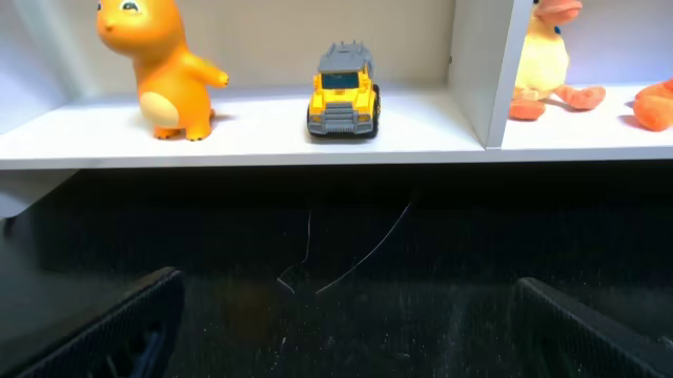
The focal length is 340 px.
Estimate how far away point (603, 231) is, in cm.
32.0
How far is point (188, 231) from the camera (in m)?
0.368
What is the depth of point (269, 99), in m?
0.429
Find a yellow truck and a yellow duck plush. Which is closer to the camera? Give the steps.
Yellow truck: at (344, 106), depth ≈ 28.6 cm
Yellow duck plush: at (545, 59), depth ≈ 32.2 cm
Depths: 28.6 < 32.2
Answer: yellow truck
